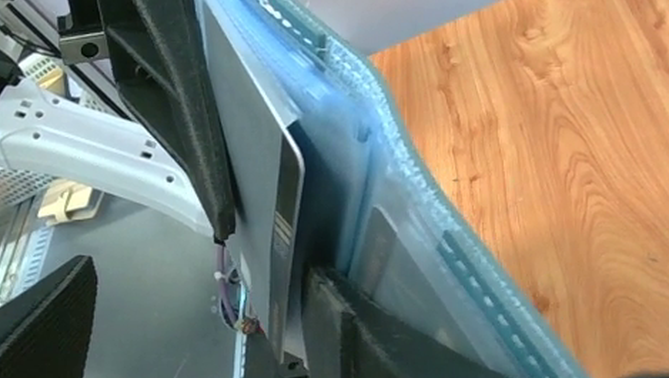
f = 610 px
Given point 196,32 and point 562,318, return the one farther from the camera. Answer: Farther: point 562,318
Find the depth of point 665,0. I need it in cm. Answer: Approximately 57.5 cm.
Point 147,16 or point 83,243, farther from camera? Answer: Point 83,243 is more distant.
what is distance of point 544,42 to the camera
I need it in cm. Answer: Estimated at 61.0 cm.
